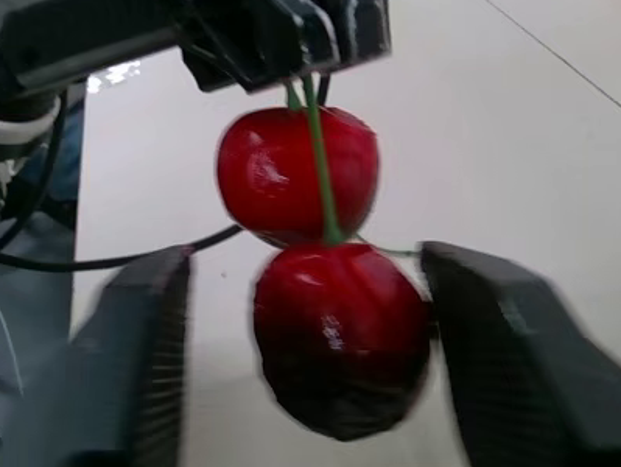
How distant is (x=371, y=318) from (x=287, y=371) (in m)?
0.01

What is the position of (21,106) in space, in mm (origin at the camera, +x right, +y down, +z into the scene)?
(-122, -53, 244)

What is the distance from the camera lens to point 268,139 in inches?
3.83

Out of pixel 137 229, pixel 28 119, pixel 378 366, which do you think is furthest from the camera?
pixel 137 229

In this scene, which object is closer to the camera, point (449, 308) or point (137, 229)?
point (449, 308)

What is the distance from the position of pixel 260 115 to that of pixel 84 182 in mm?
427

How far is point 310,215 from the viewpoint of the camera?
99 mm

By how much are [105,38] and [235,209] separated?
0.05m

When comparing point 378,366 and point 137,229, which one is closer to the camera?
point 378,366

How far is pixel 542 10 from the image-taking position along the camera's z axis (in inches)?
20.81

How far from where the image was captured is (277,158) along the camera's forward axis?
97 mm

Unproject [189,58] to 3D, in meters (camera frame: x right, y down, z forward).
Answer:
(-0.029, -0.042, 0.143)

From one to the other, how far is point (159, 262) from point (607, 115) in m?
0.40

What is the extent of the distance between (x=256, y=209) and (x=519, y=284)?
1.66 inches

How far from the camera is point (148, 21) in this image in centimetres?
12.3

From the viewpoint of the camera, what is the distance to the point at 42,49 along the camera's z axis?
12.4cm

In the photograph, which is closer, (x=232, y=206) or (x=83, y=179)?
(x=232, y=206)

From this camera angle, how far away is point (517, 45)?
50.0 centimetres

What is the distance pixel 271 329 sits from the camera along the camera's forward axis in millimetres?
92

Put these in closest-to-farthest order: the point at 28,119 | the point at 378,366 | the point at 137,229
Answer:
1. the point at 378,366
2. the point at 28,119
3. the point at 137,229

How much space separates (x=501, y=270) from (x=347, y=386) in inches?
1.05

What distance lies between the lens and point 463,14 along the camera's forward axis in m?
0.55

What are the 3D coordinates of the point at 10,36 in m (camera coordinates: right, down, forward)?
(-0.063, -0.041, 0.121)
